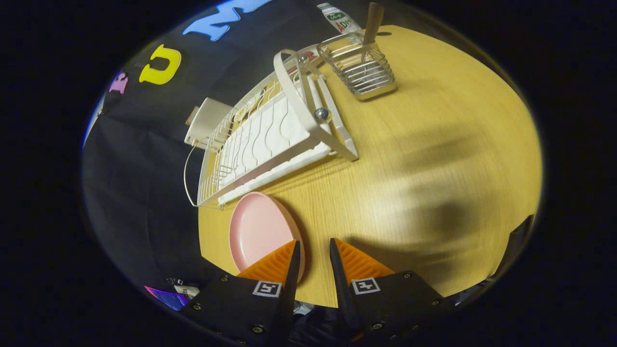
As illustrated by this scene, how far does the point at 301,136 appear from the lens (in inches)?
10.11

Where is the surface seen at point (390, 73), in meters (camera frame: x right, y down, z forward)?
(0.101, -0.161, 0.142)

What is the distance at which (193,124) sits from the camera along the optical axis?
15.83 inches

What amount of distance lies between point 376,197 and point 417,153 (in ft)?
0.24

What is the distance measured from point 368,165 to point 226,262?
18.56 inches

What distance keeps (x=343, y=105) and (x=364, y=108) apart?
3.9 centimetres

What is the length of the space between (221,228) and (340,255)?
1.394 feet

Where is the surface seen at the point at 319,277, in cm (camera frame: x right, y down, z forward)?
(0.8, 15.5, 17.9)

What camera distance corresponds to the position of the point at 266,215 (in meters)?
0.26

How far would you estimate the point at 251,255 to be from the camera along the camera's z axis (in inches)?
10.26

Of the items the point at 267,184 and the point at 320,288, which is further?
the point at 267,184

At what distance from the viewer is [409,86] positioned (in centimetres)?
15.9

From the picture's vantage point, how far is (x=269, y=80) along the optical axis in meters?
0.27

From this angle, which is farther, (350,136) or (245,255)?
(245,255)

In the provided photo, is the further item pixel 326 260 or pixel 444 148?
pixel 326 260

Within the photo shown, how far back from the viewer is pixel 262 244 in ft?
0.81

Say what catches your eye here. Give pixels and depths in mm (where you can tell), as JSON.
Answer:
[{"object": "basket", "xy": [362, 67]}, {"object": "table", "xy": [433, 159], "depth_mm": 133}, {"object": "spoon", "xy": [372, 24]}, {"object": "rack", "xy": [269, 140], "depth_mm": 316}, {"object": "plate", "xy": [260, 232], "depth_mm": 259}]

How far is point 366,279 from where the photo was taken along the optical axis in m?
0.07
